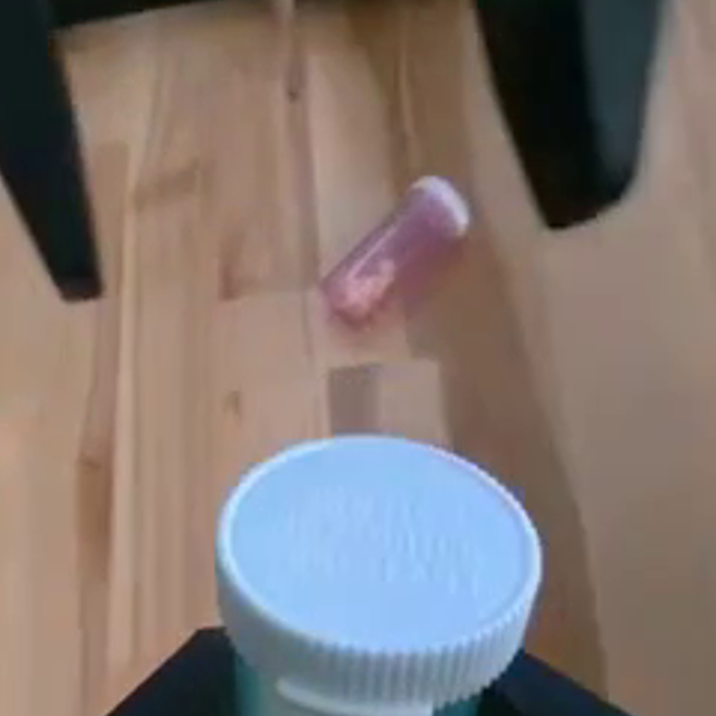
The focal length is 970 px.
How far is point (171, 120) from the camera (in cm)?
45.3
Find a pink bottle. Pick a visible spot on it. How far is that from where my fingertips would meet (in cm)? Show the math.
Where the fingertips would meet: pixel (351, 663), depth ≈ 10.9 cm
Pink bottle: pixel (401, 255), depth ≈ 39.6 cm
Forward = object depth - fingertip depth = 39.6 - 10.9 = 28.7 cm
Right of the fingertips ≈ 4.8 cm
Down from the fingertips ≈ -11.8 cm
Straight-line distance = √(forward² + right² + down²) = √(28.7² + 4.8² + (-11.8)²) = 31.4 cm
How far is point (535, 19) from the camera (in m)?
0.07
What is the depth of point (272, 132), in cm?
43.8
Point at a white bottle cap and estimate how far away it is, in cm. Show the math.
Position in the image: (380, 556)
Edges: (219, 578), (538, 578)
Apparent size = 538 - 219 = 319 px
True size ≈ 2.7 cm
Depth = focal length · true size / apparent size = 970 · 2.7 / 319 = 8.2 cm
